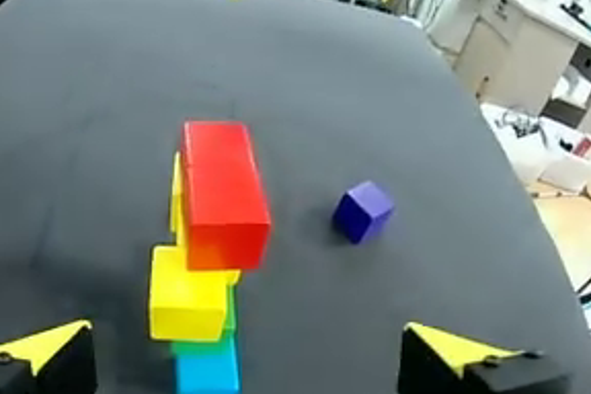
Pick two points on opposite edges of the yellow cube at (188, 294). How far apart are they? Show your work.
True span ≈ 3.0 cm
Opposite edges: (151, 292), (227, 297)
Apparent span = √((227 - 151)² + (297 - 292)²) = 76 px
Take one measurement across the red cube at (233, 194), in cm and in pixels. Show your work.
True span ≈ 3.1 cm
Opposite edges: (184, 196), (264, 194)
Apparent span = √((264 - 184)² + (196 - 194)²) = 80 px
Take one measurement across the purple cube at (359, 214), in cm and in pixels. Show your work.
True span ≈ 4.4 cm
Opposite edges: (341, 232), (382, 192)
Apparent span = √((382 - 341)² + (232 - 192)²) = 57 px
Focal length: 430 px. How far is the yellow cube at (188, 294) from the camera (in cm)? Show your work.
Distance from the camera = focal length · true span / apparent span = 430 · 3.0 / 76 = 17.0 cm
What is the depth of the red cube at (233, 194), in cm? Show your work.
Distance from the camera = focal length · true span / apparent span = 430 · 3.1 / 80 = 16.7 cm
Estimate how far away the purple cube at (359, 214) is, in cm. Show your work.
Distance from the camera = focal length · true span / apparent span = 430 · 4.4 / 57 = 33.2 cm
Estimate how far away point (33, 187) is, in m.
0.301
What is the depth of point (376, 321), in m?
0.274
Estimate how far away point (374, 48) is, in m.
0.612
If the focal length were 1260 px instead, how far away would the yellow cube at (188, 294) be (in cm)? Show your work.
Distance from the camera = focal length · true span / apparent span = 1260 · 3.0 / 76 = 49.7 cm
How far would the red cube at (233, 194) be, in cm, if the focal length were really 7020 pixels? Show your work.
Distance from the camera = focal length · true span / apparent span = 7020 · 3.1 / 80 = 272.0 cm
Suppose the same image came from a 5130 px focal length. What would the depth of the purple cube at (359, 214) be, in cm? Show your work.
Distance from the camera = focal length · true span / apparent span = 5130 · 4.4 / 57 = 396.0 cm
